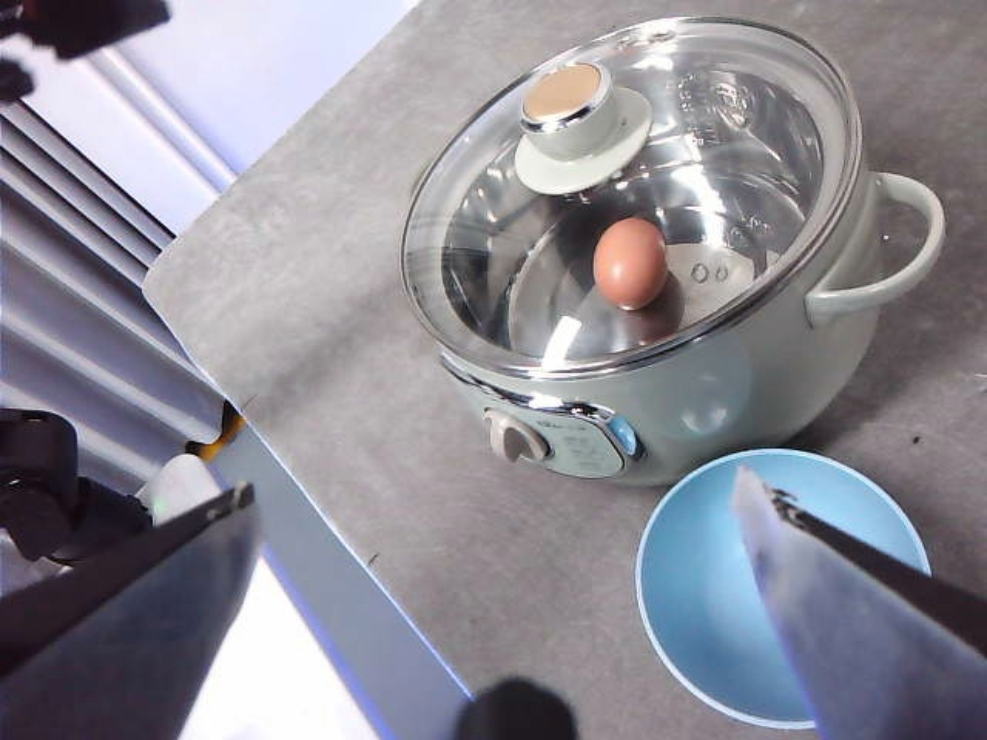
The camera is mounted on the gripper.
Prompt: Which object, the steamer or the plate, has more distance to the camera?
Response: the plate

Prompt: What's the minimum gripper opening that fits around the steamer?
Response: roughly 226 mm

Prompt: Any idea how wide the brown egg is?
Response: roughly 40 mm

